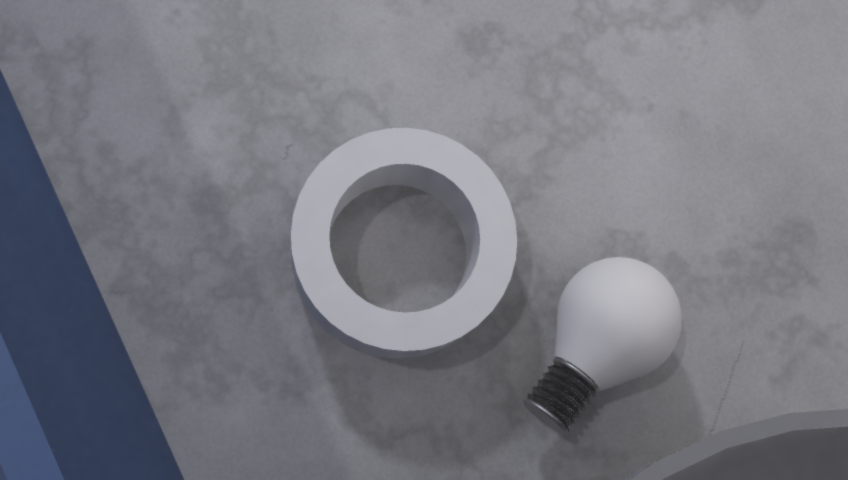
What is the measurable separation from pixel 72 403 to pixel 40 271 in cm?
3.2

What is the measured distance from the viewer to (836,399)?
0.832ft

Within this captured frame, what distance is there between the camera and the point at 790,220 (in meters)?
0.261

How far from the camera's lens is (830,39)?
0.890 ft

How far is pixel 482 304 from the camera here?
8.99 inches

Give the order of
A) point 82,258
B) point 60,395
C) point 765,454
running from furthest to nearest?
point 82,258 → point 765,454 → point 60,395

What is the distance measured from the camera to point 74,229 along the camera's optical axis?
0.240m

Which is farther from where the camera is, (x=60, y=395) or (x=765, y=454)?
(x=765, y=454)

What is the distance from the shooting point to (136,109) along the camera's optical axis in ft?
0.810

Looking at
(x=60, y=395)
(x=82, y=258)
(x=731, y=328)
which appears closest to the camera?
(x=60, y=395)

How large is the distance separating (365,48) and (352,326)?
7.1 centimetres

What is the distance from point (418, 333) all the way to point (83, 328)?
0.070 metres

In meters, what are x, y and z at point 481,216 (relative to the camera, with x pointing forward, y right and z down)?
(0.232, 0.012, -0.005)

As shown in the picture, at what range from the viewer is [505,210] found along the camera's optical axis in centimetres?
23.3

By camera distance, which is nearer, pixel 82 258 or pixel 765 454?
pixel 765 454

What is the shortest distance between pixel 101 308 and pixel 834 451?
14.9 cm

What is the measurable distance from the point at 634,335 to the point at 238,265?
8.8 centimetres

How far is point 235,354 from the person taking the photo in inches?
9.42

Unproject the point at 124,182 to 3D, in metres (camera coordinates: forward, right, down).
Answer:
(0.243, -0.067, -0.013)

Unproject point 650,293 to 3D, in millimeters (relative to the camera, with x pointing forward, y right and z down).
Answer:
(226, 47, 11)

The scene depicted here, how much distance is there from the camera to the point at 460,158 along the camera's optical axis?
0.234 metres

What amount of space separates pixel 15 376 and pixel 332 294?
11.0 centimetres

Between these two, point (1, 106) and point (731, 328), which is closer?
point (1, 106)
